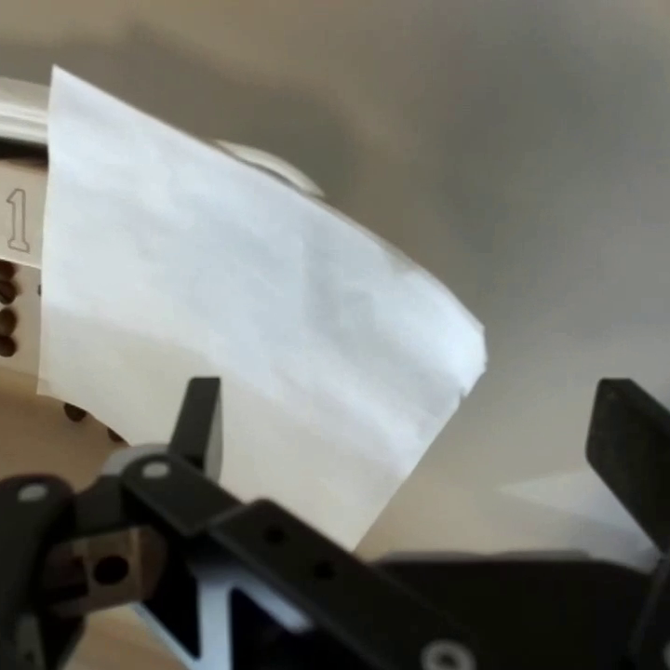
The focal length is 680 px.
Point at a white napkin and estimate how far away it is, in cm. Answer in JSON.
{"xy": [213, 277], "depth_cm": 18.1}
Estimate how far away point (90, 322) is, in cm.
21.5
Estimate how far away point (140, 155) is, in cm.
17.0
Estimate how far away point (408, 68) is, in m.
0.182
